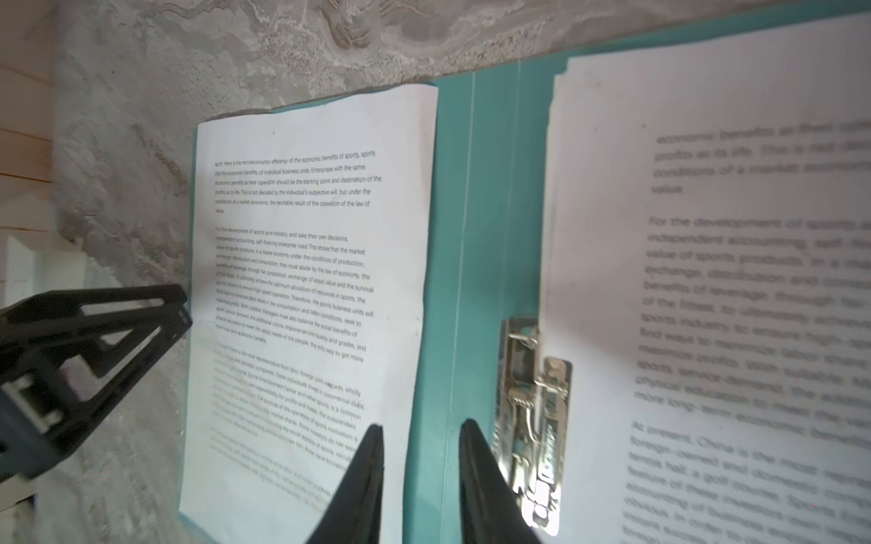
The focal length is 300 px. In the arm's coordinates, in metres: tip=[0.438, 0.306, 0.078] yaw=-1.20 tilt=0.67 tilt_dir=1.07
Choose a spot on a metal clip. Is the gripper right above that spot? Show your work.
Metal clip: at (533, 388)
Spot straight below the gripper: (466, 381)
Gap right in the image ≈ 0.030 m
Gap up in the image ≈ 0.001 m
Image right, in the arm's axes = (cos(yaw), sin(yaw)) = (cos(-1.20), sin(-1.20)) = (0.362, -0.932)
Image up, in the arm's axes = (-sin(yaw), cos(yaw)) = (0.932, 0.362)
Move = gap right × image right + gap up × image up = 0.030 × (0.362, -0.932) + 0.001 × (0.932, 0.362) = (0.012, -0.028) m
Goal = tip + move = (0.438, 0.306) + (0.012, -0.028) = (0.450, 0.278) m
Distance to move = √(0.012² + (-0.028)²) = 0.030 m
Lined up (within 0.02 m)? 0.030 ≥ 0.02, so no
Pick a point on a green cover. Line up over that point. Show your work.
Green cover: at (494, 103)
Spot straight below the gripper: (466, 381)
Gap right in the image ≈ 0.015 m
Gap up in the image ≈ 0.122 m
Image right, in the arm's axes = (cos(yaw), sin(yaw)) = (cos(-1.20), sin(-1.20)) = (0.362, -0.932)
Image up, in the arm's axes = (-sin(yaw), cos(yaw)) = (0.932, 0.362)
Move = gap right × image right + gap up × image up = 0.015 × (0.362, -0.932) + 0.122 × (0.932, 0.362) = (0.119, 0.030) m
Goal = tip + move = (0.438, 0.306) + (0.119, 0.030) = (0.557, 0.336) m
Distance to move = √(0.119² + 0.030²) = 0.123 m
Lined up to begin with (within 0.02 m)? 0.123 ≥ 0.02, so no
